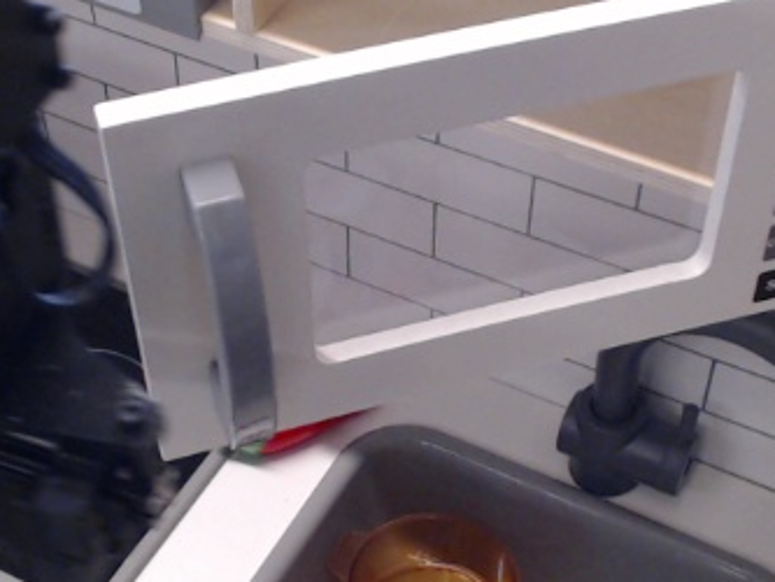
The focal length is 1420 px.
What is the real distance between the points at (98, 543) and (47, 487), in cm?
1.7
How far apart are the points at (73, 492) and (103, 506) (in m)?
0.008
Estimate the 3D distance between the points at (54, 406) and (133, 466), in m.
0.020
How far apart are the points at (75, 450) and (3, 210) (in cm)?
5.0
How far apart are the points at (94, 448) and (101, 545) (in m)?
0.022
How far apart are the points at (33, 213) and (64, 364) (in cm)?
3.1
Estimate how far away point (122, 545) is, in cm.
32.6
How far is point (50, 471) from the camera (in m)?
0.287
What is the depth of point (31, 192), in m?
0.278
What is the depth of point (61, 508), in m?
0.279
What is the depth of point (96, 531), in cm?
28.4
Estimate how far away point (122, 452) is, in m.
0.279
